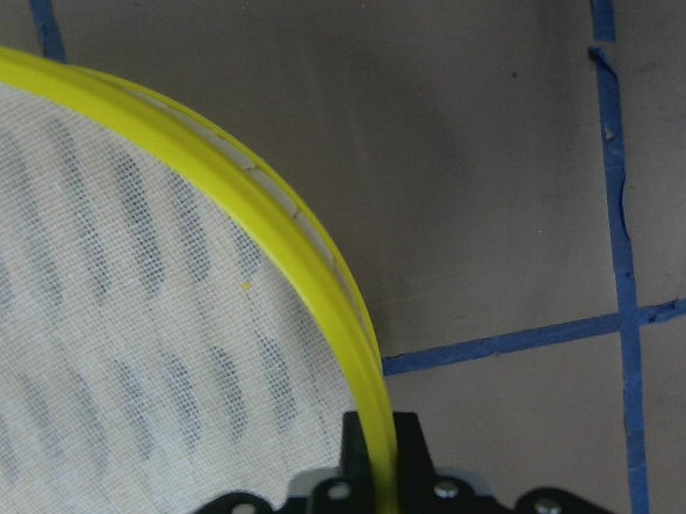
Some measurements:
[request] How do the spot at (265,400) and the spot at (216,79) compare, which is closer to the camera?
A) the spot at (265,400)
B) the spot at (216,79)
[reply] A) the spot at (265,400)
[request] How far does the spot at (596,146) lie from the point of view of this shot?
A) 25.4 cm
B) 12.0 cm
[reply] A) 25.4 cm
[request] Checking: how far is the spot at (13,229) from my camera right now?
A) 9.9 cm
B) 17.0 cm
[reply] B) 17.0 cm
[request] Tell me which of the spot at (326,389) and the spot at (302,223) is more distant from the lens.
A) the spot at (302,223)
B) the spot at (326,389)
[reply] B) the spot at (326,389)
